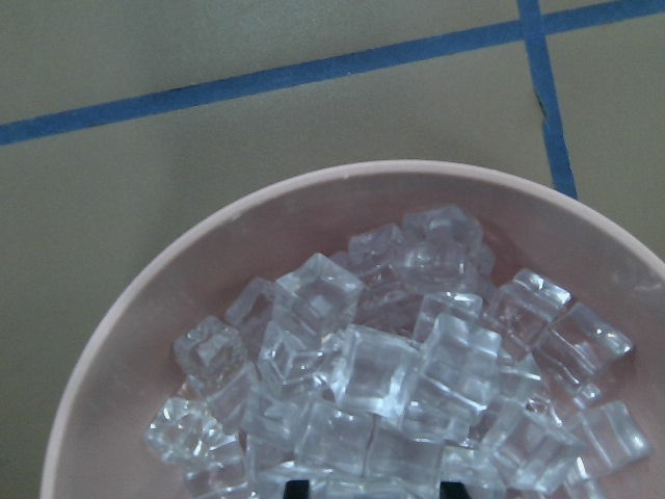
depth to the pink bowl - 149 mm
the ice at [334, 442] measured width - 22 mm
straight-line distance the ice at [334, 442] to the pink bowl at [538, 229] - 99 mm
